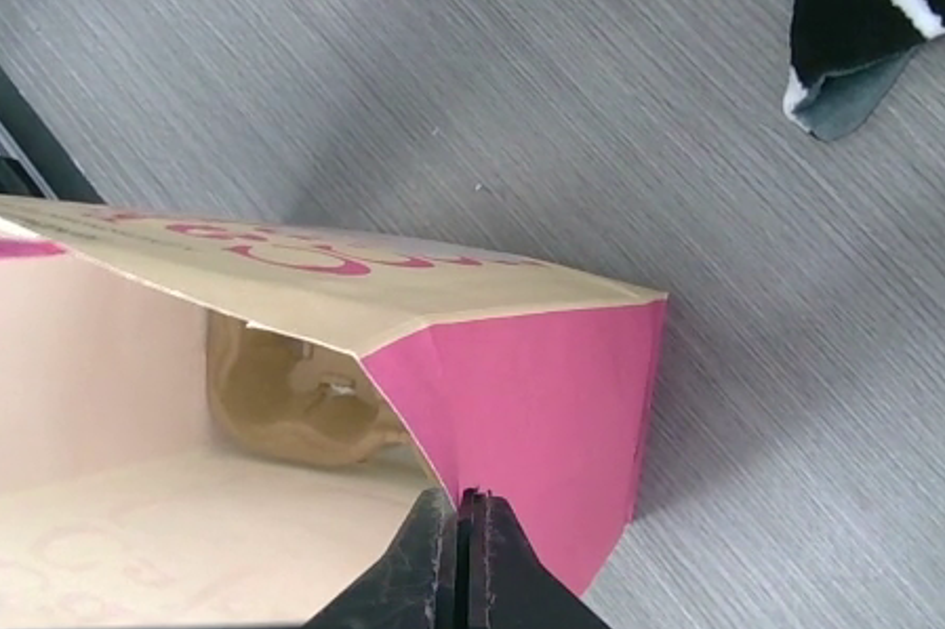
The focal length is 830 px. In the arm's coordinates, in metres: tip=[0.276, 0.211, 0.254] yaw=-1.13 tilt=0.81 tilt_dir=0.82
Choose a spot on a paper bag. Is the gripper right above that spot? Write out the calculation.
Paper bag: pixel (26, 465)
Where the gripper would land: (576, 445)
Gap right in the image ≈ -0.205 m
Gap up in the image ≈ -0.023 m
Image right, in the arm's axes = (cos(yaw), sin(yaw)) = (cos(-1.13), sin(-1.13)) = (0.427, -0.904)
Image up, in the arm's axes = (-sin(yaw), cos(yaw)) = (0.904, 0.427)
Move = gap right × image right + gap up × image up = -0.205 × (0.427, -0.904) + (-0.023) × (0.904, 0.427) = (-0.108, 0.175) m
Goal = tip + move = (0.276, 0.211) + (-0.108, 0.175) = (0.168, 0.386) m
Distance to move = √((-0.108)² + 0.175²) = 0.206 m
Lined up (within 0.02 m)? 0.206 ≥ 0.02, so no
